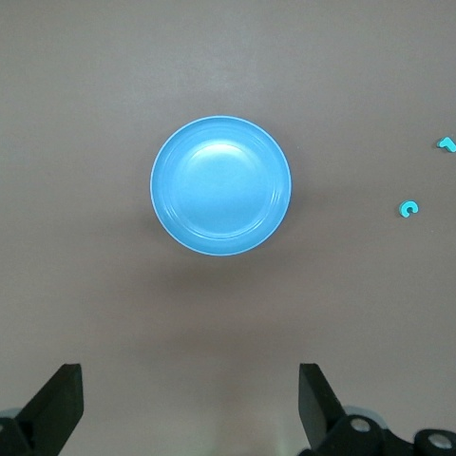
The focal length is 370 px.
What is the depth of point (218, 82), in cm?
50.4
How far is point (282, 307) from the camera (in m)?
0.586
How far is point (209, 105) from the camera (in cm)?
51.2
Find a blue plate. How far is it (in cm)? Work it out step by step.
Position in the image: (221, 182)
Opposite edges: (150, 185), (291, 185)
Apparent span = 291 - 150 = 141 px
True span: about 19.7 cm
Distance = focal length * true span / apparent span = 370 * 19.7 / 141 = 51.7 cm
